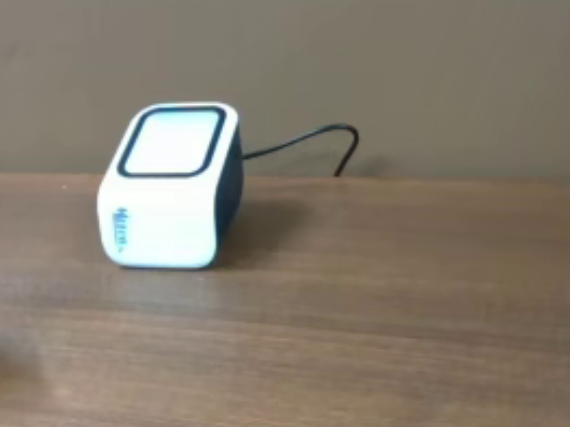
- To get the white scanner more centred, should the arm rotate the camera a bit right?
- No.
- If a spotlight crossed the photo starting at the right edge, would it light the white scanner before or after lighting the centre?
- After.
